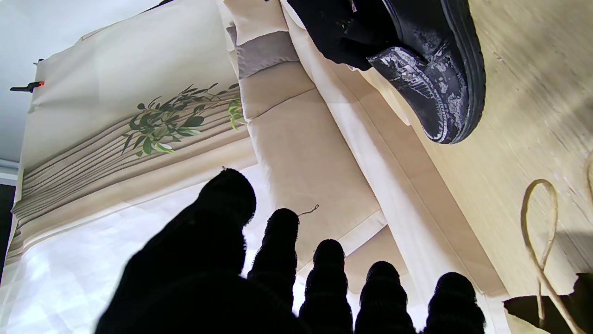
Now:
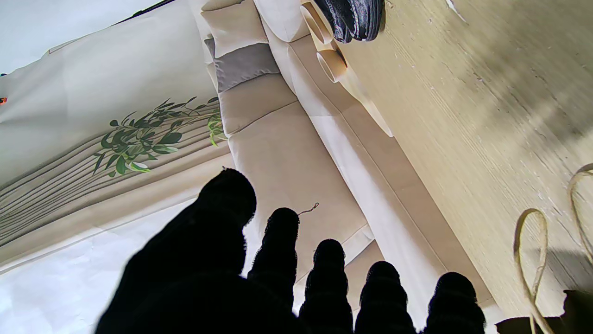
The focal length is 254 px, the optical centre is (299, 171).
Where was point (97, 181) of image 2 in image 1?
[126, 159]
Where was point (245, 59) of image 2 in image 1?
[266, 47]
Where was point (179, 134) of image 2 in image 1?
[201, 118]
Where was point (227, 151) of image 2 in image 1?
[247, 135]
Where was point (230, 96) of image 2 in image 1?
[251, 83]
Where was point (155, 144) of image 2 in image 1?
[179, 127]
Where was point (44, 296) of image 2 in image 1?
[77, 262]
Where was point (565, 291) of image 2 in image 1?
[577, 274]
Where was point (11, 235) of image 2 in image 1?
[49, 207]
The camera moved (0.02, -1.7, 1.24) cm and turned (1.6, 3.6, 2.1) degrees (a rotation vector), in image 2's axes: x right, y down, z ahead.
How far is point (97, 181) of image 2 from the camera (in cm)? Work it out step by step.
In image 1: (126, 159)
Lens distortion: small
With the camera's turn undone = (126, 159) rotated by (-1.6, -3.6, -2.1) degrees = (101, 173)
Shift in y = 173 - 181 = -8 px, too small to triangulate
Depth by eye ≈ 58.8 cm
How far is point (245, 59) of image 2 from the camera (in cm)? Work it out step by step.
In image 1: (266, 47)
Lens distortion: small
With the camera's turn undone = (266, 47) rotated by (-1.6, -3.6, -2.1) degrees = (246, 56)
Shift in y = 56 - 59 = -3 px, too small to triangulate
Depth by eye ≈ 75.3 cm
